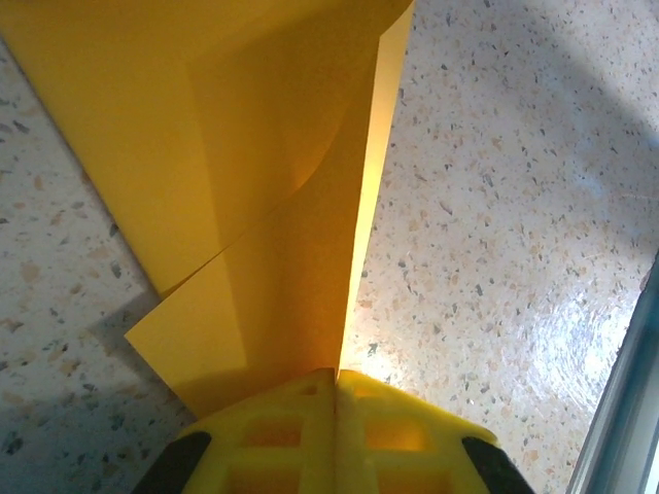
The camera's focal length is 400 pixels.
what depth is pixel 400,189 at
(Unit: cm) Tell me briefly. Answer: Around 12.4 cm.
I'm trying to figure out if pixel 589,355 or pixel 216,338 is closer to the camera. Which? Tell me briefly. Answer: Pixel 216,338 is nearer.
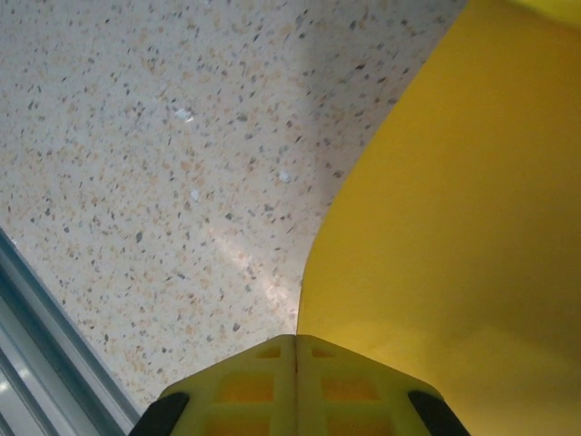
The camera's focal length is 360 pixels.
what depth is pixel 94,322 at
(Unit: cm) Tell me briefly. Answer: Around 17.5 cm.
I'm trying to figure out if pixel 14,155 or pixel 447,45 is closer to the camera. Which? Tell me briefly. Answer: Pixel 447,45 is nearer.
